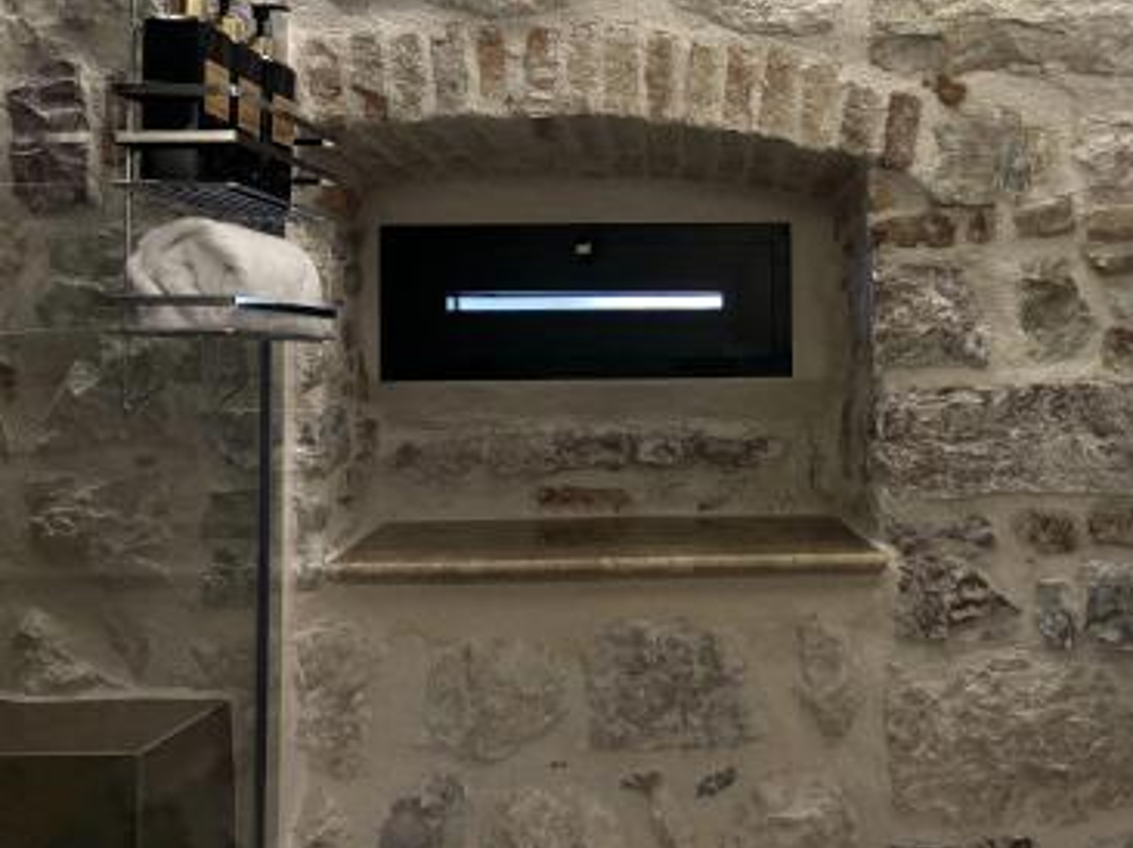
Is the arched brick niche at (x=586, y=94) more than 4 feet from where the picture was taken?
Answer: Yes.
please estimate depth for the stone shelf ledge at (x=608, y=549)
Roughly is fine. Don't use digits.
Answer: Six feet.
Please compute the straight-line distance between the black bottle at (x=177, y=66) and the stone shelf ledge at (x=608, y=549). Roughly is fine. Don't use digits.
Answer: Two feet.
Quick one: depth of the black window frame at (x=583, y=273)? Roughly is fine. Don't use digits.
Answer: Seven feet.
